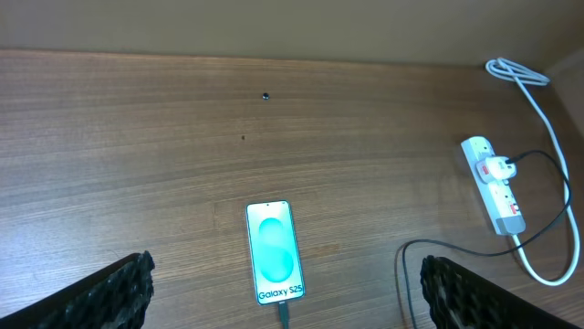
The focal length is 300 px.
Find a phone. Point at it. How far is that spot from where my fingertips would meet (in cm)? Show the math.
Where the fingertips would meet: pixel (289, 270), depth: about 9.5 cm
Phone: pixel (276, 268), depth: about 43.1 cm
Ahead = object depth - fingertip depth = 43.1 - 9.5 = 33.6 cm
Right of the fingertips: about -2.2 cm
Down from the fingertips: about 11.6 cm
Straight-line distance = sqrt(ahead^2 + right^2 + down^2) = sqrt(33.6^2 + (-2.2)^2 + 11.6^2) = 35.6 cm
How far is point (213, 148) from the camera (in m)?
0.483
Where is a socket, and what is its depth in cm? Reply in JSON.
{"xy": [497, 196], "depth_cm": 57.9}
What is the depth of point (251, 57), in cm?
57.6
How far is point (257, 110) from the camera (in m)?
0.534
